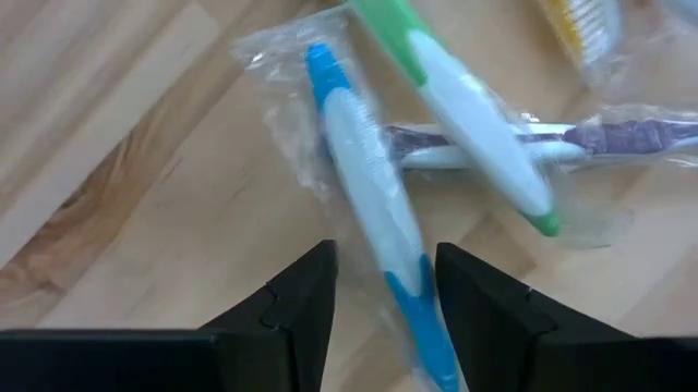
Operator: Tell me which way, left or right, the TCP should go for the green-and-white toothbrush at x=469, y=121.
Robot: right
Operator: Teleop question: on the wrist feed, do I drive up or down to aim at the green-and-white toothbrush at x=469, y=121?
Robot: up
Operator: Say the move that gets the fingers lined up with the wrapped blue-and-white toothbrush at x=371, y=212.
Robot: 5 mm left / 18 mm up
